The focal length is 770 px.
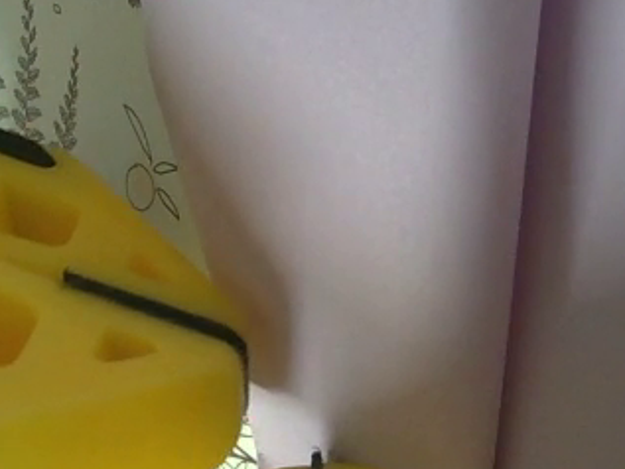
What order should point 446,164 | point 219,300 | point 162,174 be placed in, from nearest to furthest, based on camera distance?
1. point 446,164
2. point 219,300
3. point 162,174

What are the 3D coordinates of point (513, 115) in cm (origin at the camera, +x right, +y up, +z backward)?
(1.7, 1.0, -6.7)

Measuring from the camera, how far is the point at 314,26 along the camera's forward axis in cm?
7.1

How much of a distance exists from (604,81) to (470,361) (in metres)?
0.029

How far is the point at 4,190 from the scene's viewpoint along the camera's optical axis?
0.092 m

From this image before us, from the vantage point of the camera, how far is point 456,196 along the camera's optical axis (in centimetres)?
6.8

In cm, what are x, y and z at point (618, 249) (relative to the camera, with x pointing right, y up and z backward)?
(2.7, -0.1, -6.9)

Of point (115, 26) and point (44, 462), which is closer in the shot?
point (44, 462)

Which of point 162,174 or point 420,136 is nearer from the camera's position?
point 420,136

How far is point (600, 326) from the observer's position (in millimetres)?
71

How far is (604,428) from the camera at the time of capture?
7.2cm

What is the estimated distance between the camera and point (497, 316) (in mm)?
74

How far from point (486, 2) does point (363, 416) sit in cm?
4.5

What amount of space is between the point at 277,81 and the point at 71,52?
7.4cm

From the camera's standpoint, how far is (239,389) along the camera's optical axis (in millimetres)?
88

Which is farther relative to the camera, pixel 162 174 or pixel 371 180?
pixel 162 174

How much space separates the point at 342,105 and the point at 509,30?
1.7cm

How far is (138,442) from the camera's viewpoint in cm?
7.9

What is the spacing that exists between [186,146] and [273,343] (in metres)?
0.026

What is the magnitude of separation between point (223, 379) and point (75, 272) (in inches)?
0.78

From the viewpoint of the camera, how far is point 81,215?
9.3 cm

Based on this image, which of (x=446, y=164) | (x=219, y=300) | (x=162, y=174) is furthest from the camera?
(x=162, y=174)

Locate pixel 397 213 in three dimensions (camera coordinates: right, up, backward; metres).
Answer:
(0.008, 0.002, -0.072)
